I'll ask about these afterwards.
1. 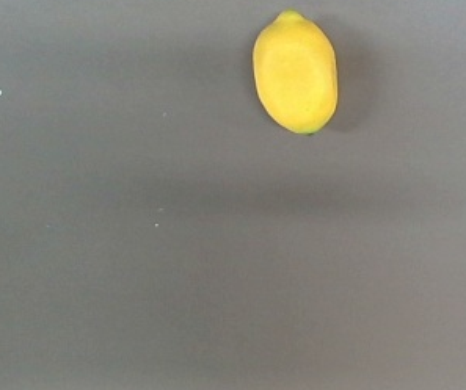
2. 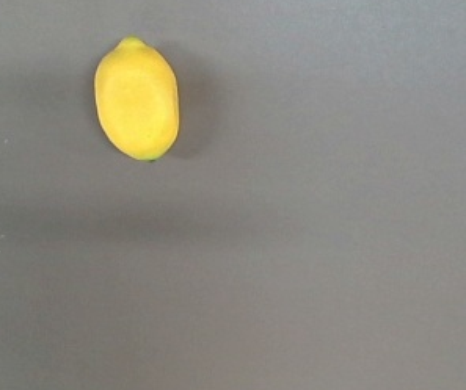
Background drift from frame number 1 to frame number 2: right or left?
Left.
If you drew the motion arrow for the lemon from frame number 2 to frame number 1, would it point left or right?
Right.
